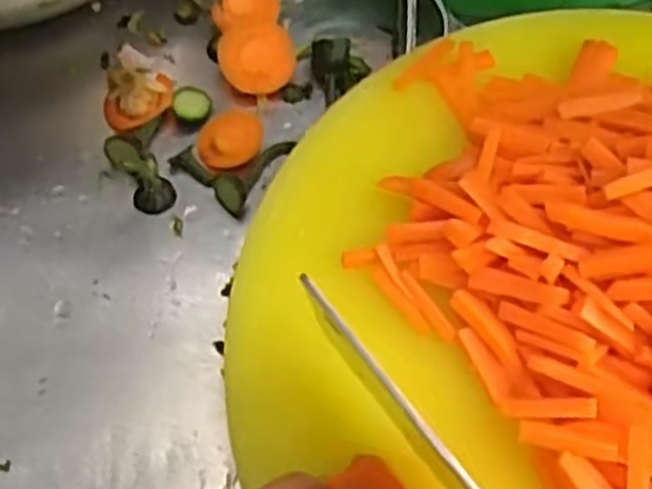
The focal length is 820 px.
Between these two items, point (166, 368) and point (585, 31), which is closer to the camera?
point (166, 368)

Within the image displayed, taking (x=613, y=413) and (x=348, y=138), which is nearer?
(x=613, y=413)

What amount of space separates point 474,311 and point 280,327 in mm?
89

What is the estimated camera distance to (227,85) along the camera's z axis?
467 mm

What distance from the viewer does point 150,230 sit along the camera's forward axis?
431 millimetres

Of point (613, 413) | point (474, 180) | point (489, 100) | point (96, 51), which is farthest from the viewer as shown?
point (96, 51)

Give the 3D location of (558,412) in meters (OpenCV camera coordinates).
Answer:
(0.099, 0.071, 0.349)

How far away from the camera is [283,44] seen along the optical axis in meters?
0.472

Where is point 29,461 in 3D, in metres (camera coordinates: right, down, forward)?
(-0.139, 0.101, 0.380)

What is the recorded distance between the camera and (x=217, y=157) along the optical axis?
1.454ft

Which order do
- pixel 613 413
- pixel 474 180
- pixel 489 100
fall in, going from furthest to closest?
pixel 489 100 > pixel 474 180 > pixel 613 413

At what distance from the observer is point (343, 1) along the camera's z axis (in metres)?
0.494

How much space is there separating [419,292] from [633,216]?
0.100 meters

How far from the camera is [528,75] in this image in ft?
1.426

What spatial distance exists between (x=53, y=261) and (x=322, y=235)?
0.140 metres

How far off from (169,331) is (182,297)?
0.019 metres

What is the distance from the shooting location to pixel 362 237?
404 mm

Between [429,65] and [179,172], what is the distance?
146mm

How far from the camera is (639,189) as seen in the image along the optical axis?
363 mm

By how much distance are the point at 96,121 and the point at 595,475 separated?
0.311 metres

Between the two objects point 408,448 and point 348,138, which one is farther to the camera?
point 348,138

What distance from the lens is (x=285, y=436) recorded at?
357 millimetres

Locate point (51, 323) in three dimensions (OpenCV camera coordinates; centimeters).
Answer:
(-13.7, 3.9, 40.7)
